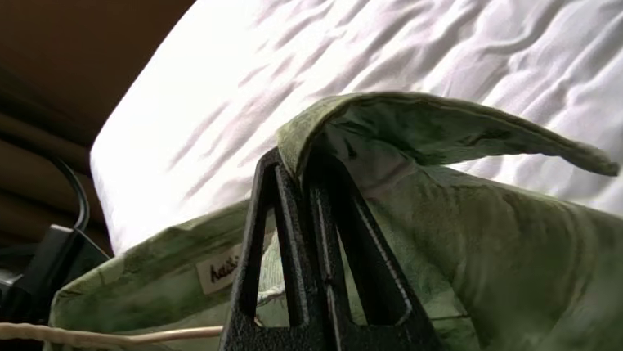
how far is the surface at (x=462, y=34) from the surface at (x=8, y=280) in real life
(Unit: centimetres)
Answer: About 41.7 centimetres
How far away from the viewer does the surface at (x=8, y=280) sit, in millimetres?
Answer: About 248 millimetres
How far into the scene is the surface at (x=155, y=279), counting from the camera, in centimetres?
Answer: About 22.1 centimetres
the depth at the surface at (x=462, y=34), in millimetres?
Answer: About 491 millimetres
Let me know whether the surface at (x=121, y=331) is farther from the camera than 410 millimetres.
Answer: Nope
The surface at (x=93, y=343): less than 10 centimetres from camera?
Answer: Nope
